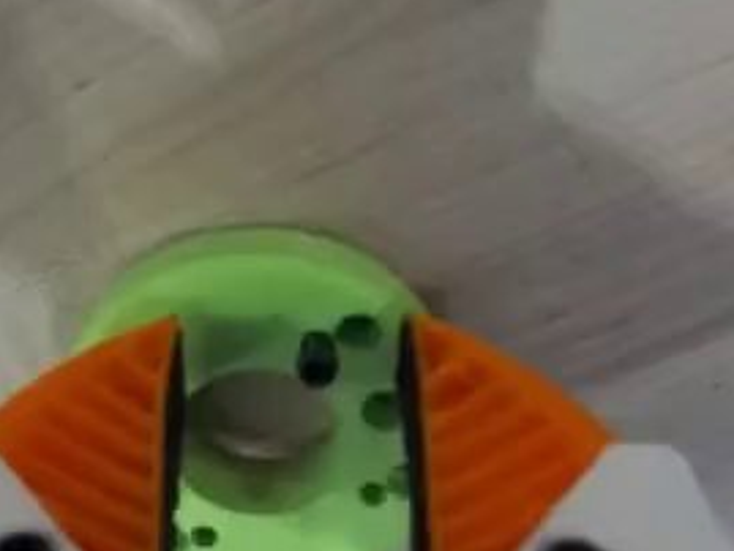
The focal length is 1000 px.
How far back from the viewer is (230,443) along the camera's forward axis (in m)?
0.235

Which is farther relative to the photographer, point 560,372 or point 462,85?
point 560,372

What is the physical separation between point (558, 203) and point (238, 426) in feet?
0.292

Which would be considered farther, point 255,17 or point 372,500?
point 372,500

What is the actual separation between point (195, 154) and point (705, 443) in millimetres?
139

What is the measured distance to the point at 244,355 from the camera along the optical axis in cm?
21.4

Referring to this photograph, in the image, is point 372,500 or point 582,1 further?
point 372,500

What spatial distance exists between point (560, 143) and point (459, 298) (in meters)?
0.040

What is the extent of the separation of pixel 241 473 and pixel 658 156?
116mm

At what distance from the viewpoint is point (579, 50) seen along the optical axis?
20.7 cm

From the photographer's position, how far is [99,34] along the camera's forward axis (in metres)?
0.199

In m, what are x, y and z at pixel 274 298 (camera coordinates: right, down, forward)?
(-0.020, 0.005, 0.212)

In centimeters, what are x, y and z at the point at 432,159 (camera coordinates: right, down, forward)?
(1.3, -2.4, 21.4)

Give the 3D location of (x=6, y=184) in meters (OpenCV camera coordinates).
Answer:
(-0.078, -0.020, 0.210)

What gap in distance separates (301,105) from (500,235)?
0.052 meters

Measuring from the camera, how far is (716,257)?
22.6cm

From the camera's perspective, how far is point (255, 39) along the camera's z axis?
0.662 feet

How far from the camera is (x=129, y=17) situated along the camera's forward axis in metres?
0.199

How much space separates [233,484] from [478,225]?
82 millimetres

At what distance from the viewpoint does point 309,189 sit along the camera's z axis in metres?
0.215

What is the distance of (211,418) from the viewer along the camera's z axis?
0.233 m
